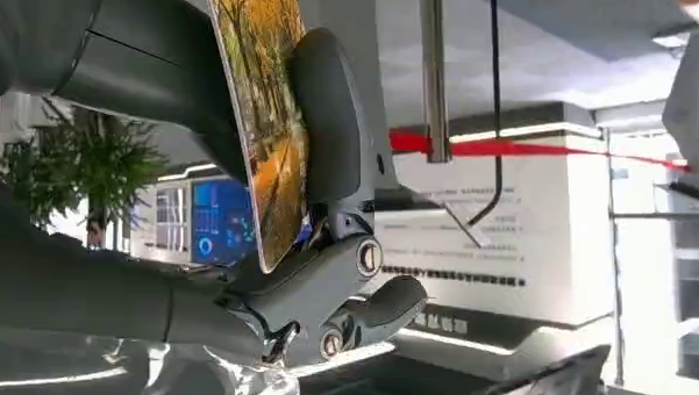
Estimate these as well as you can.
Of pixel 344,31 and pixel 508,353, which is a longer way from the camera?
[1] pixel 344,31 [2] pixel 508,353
2
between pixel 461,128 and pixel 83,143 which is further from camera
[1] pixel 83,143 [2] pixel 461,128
2
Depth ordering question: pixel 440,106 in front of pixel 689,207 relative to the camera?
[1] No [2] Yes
2
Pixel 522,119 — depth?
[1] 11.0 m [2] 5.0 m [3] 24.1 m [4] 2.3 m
2
